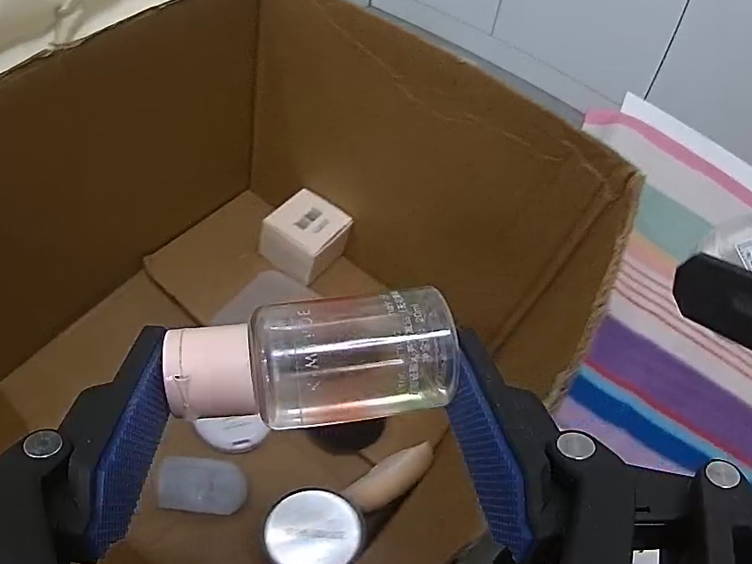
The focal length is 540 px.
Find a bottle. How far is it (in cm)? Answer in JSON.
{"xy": [374, 355], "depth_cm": 10.5}
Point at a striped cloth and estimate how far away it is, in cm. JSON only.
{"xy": [665, 391], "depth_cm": 32.2}
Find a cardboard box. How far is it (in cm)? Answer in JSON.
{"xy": [97, 193], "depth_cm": 32.9}
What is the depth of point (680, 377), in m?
0.329
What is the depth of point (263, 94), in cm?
40.6
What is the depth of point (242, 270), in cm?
42.1
